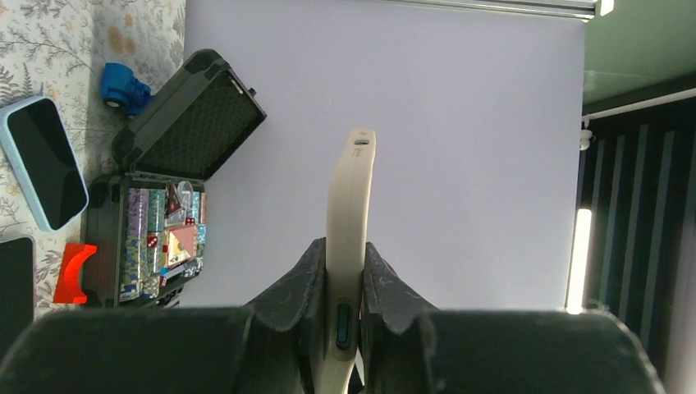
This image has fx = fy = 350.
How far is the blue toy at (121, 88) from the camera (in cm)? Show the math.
Actual span: about 5.7 cm
Edge pixels: (107, 104), (134, 75)
Span in pixels = sqrt((134 - 107)^2 + (104 - 75)^2) = 40 px
Depth = focal length * actual span / span in pixels = 350 * 5.7 / 40 = 49.9 cm
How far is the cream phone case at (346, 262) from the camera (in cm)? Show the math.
Actual span: about 1.2 cm
Edge pixels: (325, 260), (364, 264)
Span in pixels = sqrt((364 - 325)^2 + (264 - 260)^2) = 39 px
Depth = focal length * actual span / span in pixels = 350 * 1.2 / 39 = 10.8 cm
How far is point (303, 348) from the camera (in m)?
0.07
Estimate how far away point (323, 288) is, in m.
0.10
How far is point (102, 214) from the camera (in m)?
0.48
